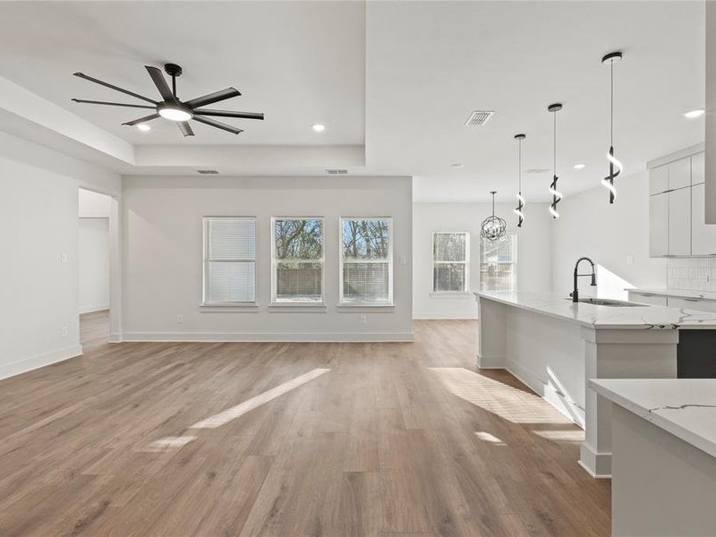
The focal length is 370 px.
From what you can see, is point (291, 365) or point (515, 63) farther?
point (291, 365)

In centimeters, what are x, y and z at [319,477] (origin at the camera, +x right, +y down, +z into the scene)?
(-23, 125, 222)

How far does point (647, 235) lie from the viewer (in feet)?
18.5

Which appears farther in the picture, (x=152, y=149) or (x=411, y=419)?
(x=152, y=149)

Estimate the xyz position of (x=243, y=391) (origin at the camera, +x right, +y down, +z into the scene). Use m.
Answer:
(-1.13, 1.23, 3.74)

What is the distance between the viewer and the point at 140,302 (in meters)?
6.31

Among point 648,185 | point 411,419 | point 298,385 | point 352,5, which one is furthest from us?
point 648,185

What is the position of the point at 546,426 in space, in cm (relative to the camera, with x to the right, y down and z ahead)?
(148, 124, 284)

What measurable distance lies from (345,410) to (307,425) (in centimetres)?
42

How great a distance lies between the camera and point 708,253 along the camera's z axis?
4340 mm

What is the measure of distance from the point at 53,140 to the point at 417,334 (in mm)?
5939

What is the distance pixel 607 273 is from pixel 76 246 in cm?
866

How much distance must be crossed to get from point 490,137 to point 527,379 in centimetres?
277

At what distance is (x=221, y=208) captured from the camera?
6.31 metres

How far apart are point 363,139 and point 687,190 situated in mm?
4278

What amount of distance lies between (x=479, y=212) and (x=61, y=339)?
8.16 metres

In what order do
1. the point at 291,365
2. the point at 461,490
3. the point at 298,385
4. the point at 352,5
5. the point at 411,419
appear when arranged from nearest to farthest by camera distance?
the point at 461,490, the point at 352,5, the point at 411,419, the point at 298,385, the point at 291,365

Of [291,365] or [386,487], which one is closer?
[386,487]

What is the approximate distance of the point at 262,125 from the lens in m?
4.77

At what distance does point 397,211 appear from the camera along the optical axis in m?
6.19

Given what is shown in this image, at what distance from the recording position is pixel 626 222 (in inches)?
244

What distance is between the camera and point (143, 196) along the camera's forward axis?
6.30 m

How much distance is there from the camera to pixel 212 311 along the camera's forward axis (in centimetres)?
628
